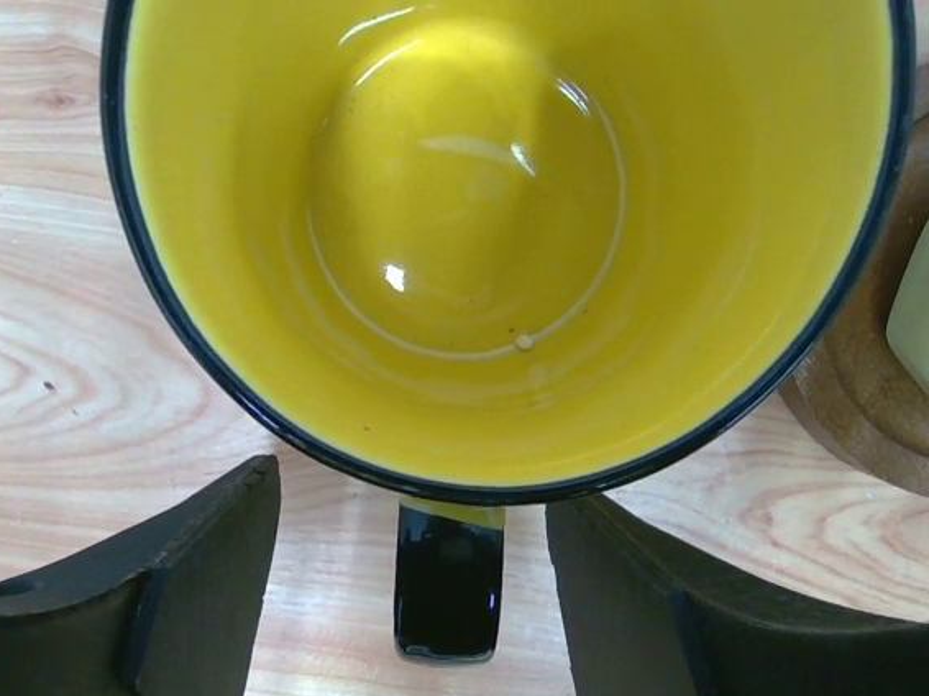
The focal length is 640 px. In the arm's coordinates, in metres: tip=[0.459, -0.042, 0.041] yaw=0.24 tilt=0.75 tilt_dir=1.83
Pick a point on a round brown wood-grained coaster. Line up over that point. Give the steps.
Round brown wood-grained coaster: at (864, 394)
Going straight down, the gripper lands at: (410, 479)
Error right in the image ≈ 0.110 m
Error up in the image ≈ 0.020 m
Image right, in the arm's axes = (cos(yaw), sin(yaw)) = (cos(0.24), sin(0.24)) = (0.971, 0.238)
Image up, in the arm's axes = (-sin(yaw), cos(yaw)) = (-0.238, 0.971)
Move = error right × image right + error up × image up = 0.110 × (0.971, 0.238) + 0.020 × (-0.238, 0.971) = (0.102, 0.046) m
Target = tip + move = (0.459, -0.042) + (0.102, 0.046) = (0.561, 0.004) m
Length of the move = √(0.102² + 0.046²) = 0.112 m
Lined up already (within 0.02 m)? 0.112 ≥ 0.02, so no
